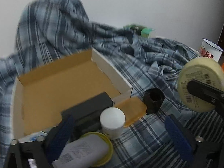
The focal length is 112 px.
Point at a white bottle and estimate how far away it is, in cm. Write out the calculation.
Position in the image: (113, 120)
Endpoints: (99, 119), (123, 126)
Apparent span = √((123 - 99)² + (126 - 119)²) = 25 px
True span ≈ 3.1 cm
Distance from the camera = focal length × true span / apparent span = 112 × 3.1 / 25 = 13.9 cm
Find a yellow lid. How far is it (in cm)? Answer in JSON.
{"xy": [105, 149], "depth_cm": 13.4}
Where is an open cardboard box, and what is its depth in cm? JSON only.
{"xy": [62, 87], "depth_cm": 24.3}
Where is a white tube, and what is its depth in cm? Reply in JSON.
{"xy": [82, 151], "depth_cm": 11.2}
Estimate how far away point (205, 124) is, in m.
0.15
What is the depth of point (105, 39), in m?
0.35
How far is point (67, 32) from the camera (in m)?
0.27
